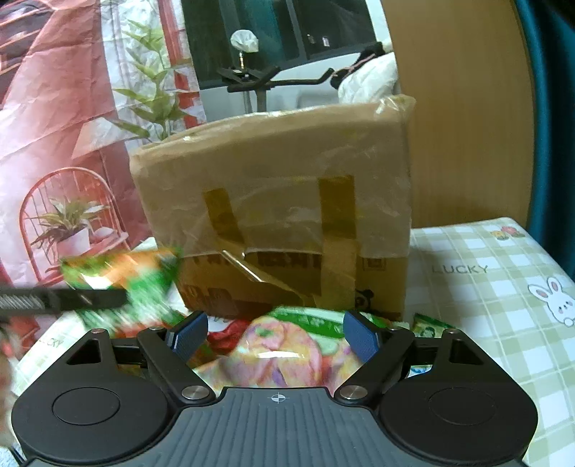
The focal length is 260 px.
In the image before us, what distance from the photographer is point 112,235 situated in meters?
0.915

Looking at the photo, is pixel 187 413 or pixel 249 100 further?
pixel 249 100

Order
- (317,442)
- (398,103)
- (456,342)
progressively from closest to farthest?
(317,442)
(456,342)
(398,103)

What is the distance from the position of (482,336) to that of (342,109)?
0.264 m

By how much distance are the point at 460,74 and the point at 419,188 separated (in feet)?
0.983

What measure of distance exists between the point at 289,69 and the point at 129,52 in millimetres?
868

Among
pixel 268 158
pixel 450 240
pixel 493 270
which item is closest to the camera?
pixel 268 158

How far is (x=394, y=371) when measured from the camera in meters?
0.066

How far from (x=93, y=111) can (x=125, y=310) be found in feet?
3.163

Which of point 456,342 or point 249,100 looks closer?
point 456,342

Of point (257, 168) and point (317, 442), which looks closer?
point (317, 442)

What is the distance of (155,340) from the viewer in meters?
0.083

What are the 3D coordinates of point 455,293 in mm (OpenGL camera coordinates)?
(228, -55, -284)

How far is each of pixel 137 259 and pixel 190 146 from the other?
112 millimetres

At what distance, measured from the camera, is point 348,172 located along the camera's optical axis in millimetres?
191

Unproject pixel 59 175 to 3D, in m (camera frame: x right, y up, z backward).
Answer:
(-0.774, 0.269, -0.702)

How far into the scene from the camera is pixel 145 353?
7.3 cm

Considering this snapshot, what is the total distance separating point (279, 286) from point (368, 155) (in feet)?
0.512

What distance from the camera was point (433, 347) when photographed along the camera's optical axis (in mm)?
77

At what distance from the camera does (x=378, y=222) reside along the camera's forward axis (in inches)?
7.98

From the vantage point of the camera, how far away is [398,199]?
188 mm

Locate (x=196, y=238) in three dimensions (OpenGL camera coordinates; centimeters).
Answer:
(-8.6, 1.2, -28.3)

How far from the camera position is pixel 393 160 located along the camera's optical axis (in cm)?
17.5
